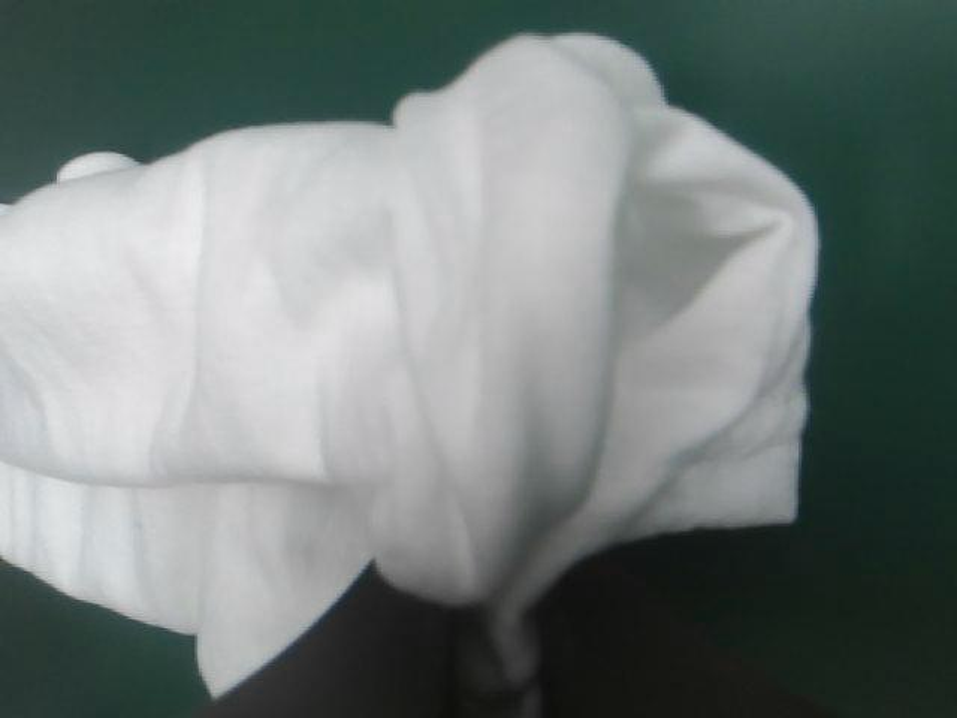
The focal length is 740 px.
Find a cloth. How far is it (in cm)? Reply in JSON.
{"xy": [450, 299], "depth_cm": 9.3}
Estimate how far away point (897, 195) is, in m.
0.09
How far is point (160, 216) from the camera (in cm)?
12.8
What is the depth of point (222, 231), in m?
0.12
